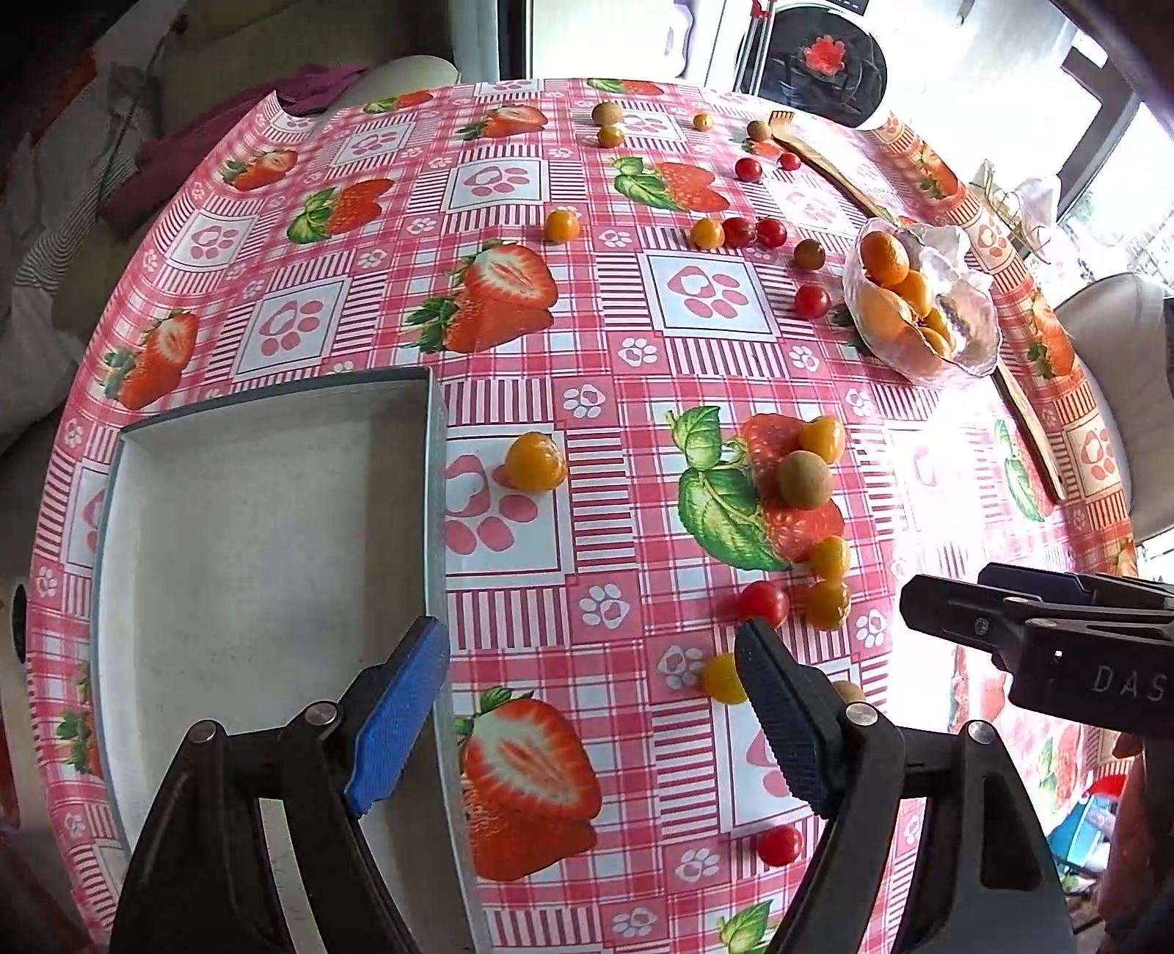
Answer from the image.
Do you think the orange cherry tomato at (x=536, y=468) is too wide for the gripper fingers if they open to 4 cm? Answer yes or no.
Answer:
no
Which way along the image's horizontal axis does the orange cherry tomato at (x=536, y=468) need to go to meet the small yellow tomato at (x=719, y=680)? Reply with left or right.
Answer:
right
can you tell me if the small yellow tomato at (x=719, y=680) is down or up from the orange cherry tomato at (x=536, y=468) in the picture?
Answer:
down
